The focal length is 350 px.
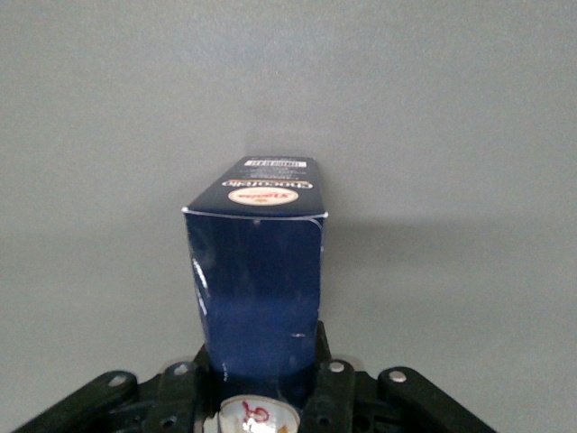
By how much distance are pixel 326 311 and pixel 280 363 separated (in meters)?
0.144

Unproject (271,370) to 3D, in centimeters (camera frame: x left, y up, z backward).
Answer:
(0.6, -4.9, -11.4)

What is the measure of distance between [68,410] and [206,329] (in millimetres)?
42

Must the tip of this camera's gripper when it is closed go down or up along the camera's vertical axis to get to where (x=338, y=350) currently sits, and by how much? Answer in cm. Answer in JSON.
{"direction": "down", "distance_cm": 4.5}

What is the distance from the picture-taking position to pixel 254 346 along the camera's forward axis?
0.111 m

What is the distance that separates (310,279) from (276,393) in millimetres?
46

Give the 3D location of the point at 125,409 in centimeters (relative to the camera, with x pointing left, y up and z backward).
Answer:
(4.9, -5.6, -10.3)

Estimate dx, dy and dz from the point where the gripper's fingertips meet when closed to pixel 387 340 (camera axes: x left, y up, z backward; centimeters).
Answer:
(-8.3, -3.6, -9.5)

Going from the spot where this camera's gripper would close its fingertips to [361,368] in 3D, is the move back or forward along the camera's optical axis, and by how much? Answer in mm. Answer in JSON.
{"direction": "forward", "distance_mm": 102}

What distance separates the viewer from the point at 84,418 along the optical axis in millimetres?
93

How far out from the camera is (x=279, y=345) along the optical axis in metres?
0.111

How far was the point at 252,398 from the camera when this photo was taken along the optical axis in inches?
4.64

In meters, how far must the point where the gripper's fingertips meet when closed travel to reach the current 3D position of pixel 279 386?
0.048

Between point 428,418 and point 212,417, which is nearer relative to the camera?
point 428,418

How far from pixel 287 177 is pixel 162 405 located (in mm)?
94

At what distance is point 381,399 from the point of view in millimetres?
105

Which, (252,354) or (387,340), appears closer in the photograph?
(252,354)

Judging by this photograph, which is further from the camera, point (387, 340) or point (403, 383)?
point (387, 340)

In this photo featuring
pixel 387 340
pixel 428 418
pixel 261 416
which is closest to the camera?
pixel 428 418

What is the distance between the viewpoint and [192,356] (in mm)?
271

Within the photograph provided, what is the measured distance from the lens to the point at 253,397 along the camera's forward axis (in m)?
0.118

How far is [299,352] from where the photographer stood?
11.1cm

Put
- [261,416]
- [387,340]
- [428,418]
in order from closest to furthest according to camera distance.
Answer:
[428,418] → [261,416] → [387,340]

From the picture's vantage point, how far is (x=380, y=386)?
0.107 meters

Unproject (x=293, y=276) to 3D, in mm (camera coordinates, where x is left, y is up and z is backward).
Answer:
(-1, -16, -101)

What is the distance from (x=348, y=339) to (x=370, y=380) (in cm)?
15.1
